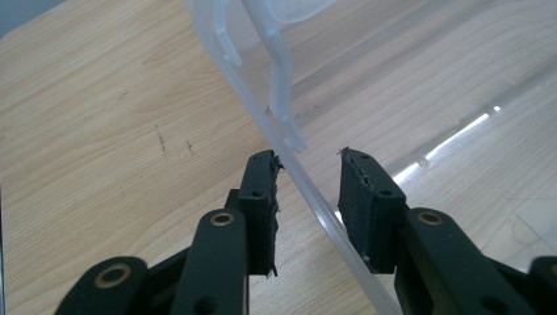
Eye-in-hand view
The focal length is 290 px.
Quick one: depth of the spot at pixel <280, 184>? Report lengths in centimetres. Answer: 19.8
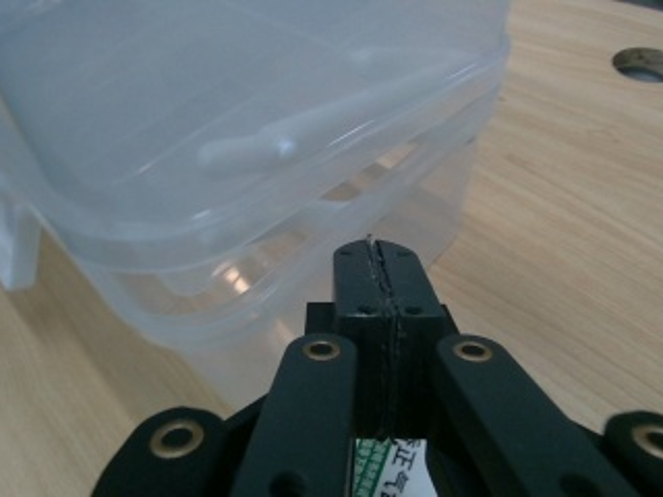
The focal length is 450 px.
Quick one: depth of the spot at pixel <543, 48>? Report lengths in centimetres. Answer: 37.8
